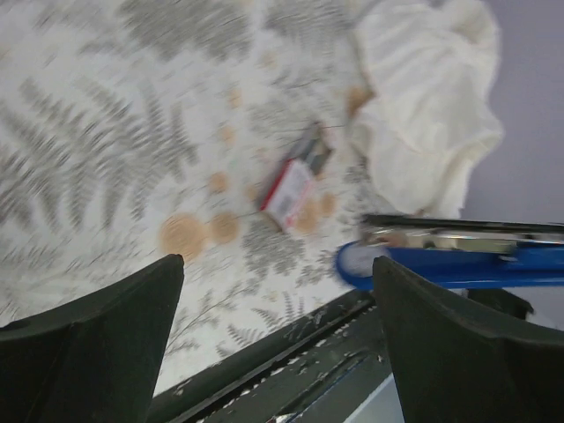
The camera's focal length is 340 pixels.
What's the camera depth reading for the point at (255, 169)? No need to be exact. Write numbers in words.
three hundred twenty-two millimetres
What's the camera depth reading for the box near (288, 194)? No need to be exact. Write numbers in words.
three hundred twenty-nine millimetres
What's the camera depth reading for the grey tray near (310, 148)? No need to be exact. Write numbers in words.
three hundred seventy-six millimetres
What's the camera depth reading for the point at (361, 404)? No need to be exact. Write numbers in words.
four hundred fifty-seven millimetres
